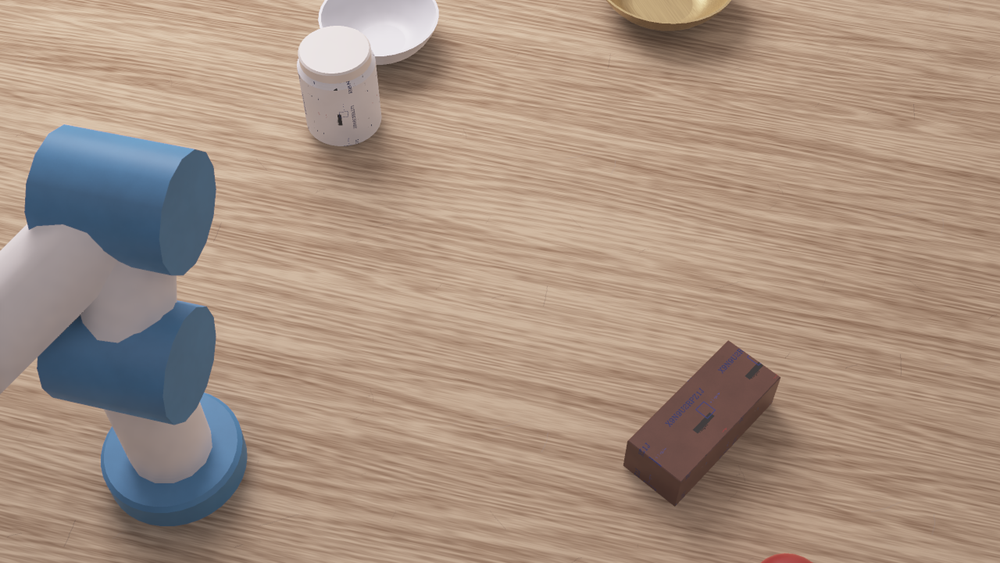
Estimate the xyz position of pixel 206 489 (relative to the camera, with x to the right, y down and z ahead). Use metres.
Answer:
(-0.262, 0.185, 1.088)

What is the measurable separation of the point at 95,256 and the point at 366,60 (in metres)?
0.494

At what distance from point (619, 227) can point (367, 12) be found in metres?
0.445

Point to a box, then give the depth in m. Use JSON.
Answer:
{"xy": [701, 422], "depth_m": 1.115}

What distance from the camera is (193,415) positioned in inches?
41.41

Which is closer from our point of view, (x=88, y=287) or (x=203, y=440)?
(x=88, y=287)

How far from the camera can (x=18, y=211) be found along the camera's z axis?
1327mm

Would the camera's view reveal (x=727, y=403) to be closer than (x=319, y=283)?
Yes

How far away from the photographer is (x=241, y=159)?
137.3 cm

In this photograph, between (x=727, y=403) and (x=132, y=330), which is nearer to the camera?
(x=132, y=330)

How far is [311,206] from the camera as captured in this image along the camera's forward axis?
133.2 centimetres

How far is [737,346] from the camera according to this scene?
48.14 inches

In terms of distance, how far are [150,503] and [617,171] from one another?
0.614 m

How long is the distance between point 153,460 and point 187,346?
15.0cm

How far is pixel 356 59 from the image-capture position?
4.296 feet

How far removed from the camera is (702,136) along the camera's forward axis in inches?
54.98

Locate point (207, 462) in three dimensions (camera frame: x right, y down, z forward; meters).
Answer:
(-0.265, 0.164, 1.104)

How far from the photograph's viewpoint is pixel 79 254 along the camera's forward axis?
892 millimetres
